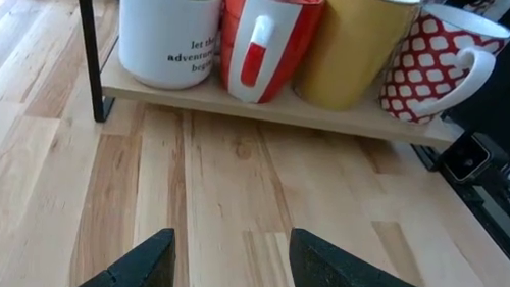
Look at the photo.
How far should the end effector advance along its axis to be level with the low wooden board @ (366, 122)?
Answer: About 27.4 centimetres, forward only.
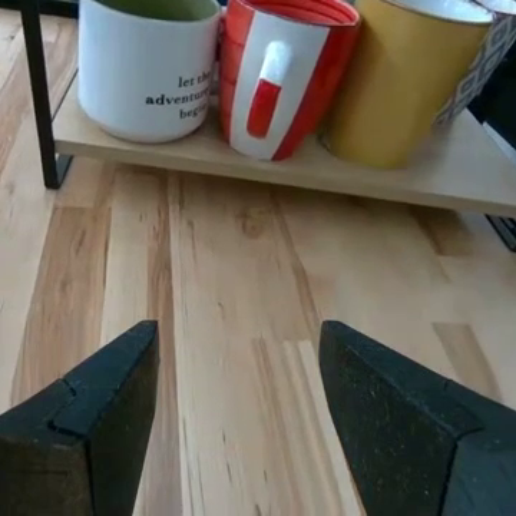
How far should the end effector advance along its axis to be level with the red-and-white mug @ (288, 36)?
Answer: About 21.1 centimetres, forward only.
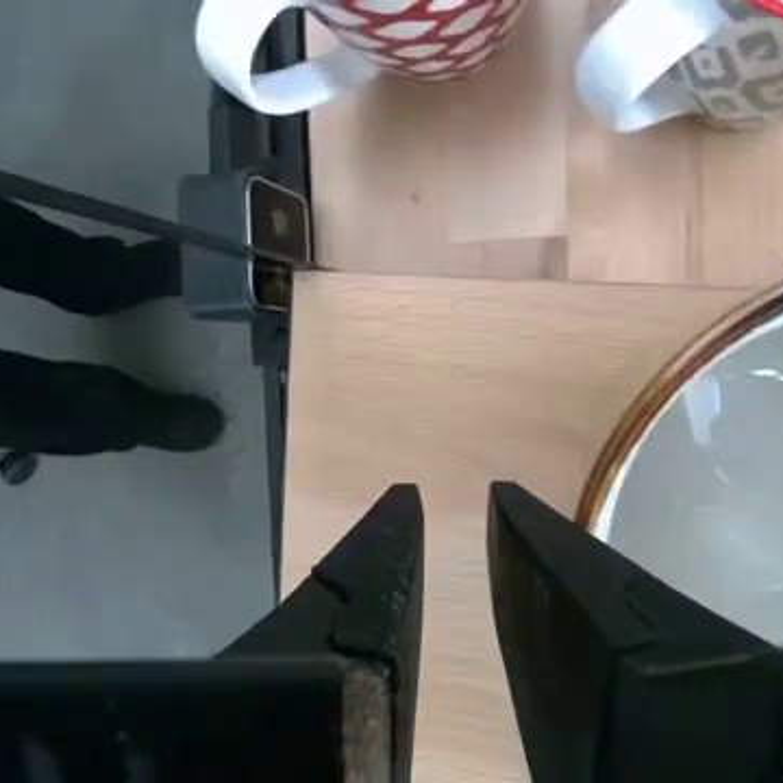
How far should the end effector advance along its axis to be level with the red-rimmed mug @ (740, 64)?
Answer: About 8.3 centimetres, forward only.
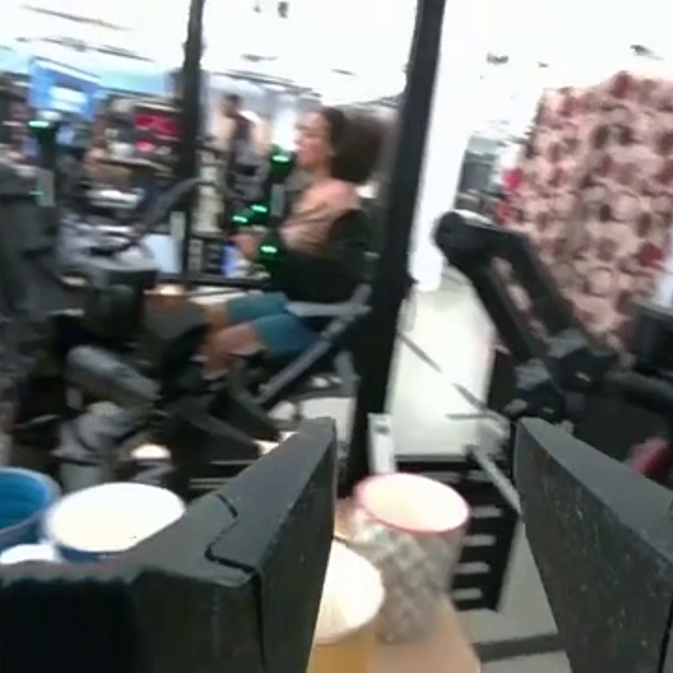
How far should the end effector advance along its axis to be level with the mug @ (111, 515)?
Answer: About 23.1 centimetres, forward only.
